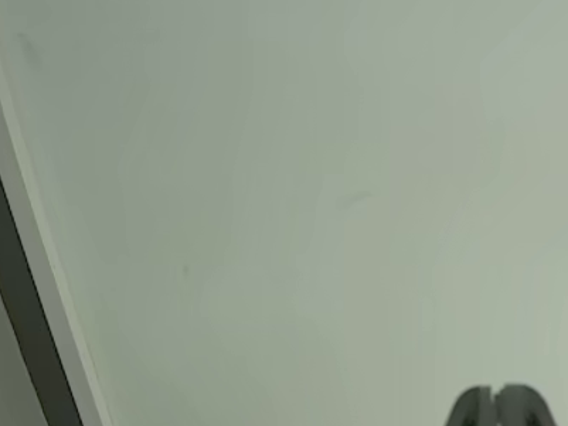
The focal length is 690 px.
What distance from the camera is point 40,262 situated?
0.766 meters

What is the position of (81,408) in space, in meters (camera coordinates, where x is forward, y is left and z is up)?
(0.816, 0.220, -0.217)

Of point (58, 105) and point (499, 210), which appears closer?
point (499, 210)

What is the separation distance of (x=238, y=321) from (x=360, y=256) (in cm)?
15.0

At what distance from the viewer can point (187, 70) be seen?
2.202 feet

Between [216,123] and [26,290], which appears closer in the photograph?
[216,123]

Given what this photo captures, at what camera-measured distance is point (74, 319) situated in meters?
0.789

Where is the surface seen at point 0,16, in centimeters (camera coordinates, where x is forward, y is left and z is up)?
(70.5, 23.1, 16.1)

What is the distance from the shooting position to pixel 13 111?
2.393ft

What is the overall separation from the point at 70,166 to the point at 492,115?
1.296ft

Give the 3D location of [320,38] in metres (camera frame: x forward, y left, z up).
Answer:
(0.629, -0.035, 0.144)

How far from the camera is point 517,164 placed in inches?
23.95

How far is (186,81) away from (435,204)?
240mm

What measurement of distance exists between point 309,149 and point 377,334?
0.193 meters

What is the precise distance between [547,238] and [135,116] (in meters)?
0.388

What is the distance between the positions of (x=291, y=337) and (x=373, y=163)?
0.673 feet

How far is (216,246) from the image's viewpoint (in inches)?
28.31

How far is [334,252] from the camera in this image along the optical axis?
685 millimetres

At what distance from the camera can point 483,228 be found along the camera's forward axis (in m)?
0.633

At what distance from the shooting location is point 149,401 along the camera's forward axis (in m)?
0.802

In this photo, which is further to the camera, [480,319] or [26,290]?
[26,290]
